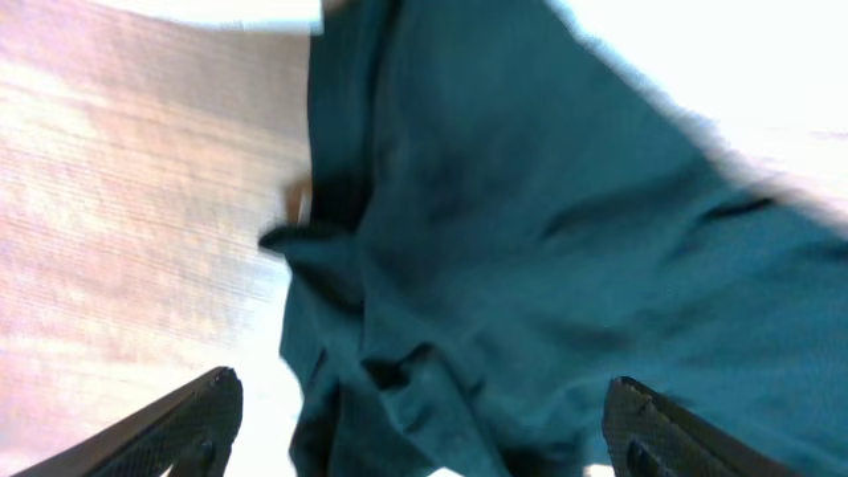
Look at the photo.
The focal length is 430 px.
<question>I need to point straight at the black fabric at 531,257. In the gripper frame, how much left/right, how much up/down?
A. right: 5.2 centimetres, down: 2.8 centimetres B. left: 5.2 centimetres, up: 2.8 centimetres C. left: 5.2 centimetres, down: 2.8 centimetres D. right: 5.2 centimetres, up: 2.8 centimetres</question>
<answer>A.</answer>
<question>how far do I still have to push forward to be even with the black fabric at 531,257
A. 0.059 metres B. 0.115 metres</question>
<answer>B.</answer>
